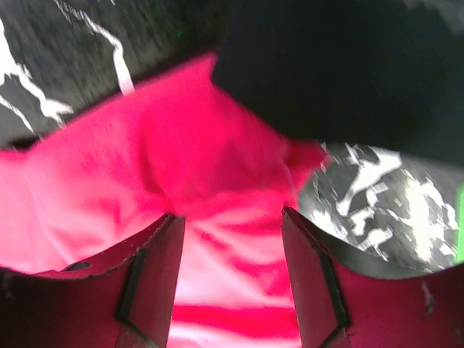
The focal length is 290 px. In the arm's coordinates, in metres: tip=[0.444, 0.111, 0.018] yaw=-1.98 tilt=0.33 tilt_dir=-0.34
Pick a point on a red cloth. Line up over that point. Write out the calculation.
Red cloth: pixel (172, 146)
Spot straight below the gripper: (231, 214)
Gap right in the picture ≈ -0.026 m
Gap up in the picture ≈ 0.040 m
Picture right, in the arm's axes = (cos(yaw), sin(yaw)) = (cos(-1.98), sin(-1.98)) = (-0.398, -0.917)
Picture up, in the arm's axes = (-sin(yaw), cos(yaw)) = (0.917, -0.398)
Move = gap right × picture right + gap up × picture up = -0.026 × (-0.398, -0.917) + 0.040 × (0.917, -0.398) = (0.047, 0.008) m
Target = tip + move = (0.444, 0.111) + (0.047, 0.008) = (0.491, 0.119) m
Length of the move = √(0.047² + 0.008²) = 0.048 m
Lined up before the move (within 0.02 m)? 0.048 ≥ 0.02, so no
